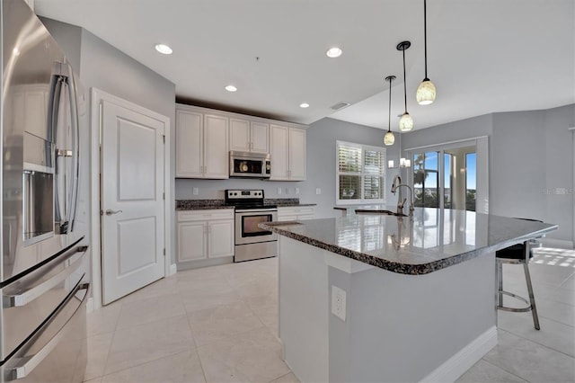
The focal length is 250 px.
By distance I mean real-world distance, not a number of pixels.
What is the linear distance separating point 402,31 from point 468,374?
8.51 feet

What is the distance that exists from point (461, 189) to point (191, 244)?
5821mm

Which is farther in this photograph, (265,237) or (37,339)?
(265,237)

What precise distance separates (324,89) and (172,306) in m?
3.17

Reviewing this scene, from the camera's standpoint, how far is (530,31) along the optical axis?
253 cm

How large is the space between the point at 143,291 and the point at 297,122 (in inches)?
150

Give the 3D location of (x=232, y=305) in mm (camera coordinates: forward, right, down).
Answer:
(2400, -531, 1093)

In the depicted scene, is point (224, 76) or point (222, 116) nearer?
point (224, 76)

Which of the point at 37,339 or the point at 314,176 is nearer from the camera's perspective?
the point at 37,339

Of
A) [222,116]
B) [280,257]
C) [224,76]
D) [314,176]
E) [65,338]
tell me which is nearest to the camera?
[65,338]

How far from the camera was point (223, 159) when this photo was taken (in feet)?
12.9

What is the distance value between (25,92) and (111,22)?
1.83 metres

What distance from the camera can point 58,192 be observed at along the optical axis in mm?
1036

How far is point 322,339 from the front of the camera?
1.22 m

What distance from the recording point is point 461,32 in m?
2.51

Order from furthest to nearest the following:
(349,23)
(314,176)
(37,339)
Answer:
(314,176) → (349,23) → (37,339)

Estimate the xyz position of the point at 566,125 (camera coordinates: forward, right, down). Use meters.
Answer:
(4.59, 5.14, -1.22)

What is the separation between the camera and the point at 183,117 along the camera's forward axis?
3600 millimetres

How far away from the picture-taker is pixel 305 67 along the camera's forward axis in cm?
287

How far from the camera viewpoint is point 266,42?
2.40 m

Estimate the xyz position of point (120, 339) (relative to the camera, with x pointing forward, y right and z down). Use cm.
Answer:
(185, -123, 109)

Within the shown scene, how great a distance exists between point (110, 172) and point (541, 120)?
7210mm

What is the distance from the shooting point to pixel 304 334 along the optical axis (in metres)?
1.36
